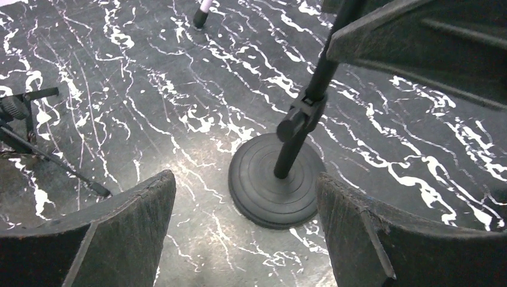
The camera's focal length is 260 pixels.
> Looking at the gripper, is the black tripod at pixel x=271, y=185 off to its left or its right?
right
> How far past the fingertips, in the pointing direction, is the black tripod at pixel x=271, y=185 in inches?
2.3 inches
